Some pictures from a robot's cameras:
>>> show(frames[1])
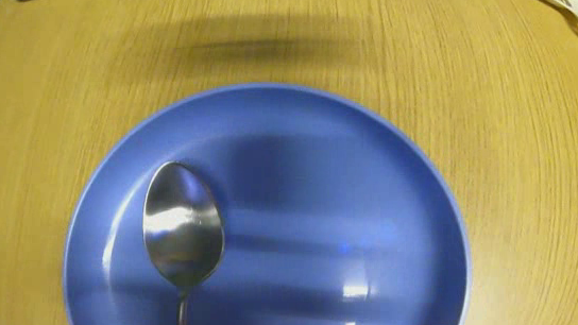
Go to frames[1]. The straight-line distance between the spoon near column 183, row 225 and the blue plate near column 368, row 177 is 9.5 centimetres.
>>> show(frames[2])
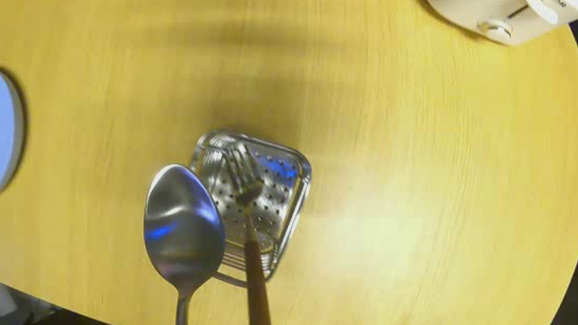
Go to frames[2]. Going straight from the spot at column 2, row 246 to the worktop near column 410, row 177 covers 46.6 centimetres.
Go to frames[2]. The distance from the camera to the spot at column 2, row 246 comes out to 31.3 centimetres.
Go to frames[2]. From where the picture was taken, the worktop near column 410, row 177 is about 28.0 centimetres away.
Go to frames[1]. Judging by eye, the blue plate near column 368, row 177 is 16.7 centimetres from the camera.
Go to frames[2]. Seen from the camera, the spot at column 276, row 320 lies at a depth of 29.2 centimetres.
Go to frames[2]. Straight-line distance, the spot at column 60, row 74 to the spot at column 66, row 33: 6.2 centimetres.
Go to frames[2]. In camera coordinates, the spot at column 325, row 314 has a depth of 28.9 centimetres.
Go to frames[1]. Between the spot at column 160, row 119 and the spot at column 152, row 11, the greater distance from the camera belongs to the spot at column 152, row 11.
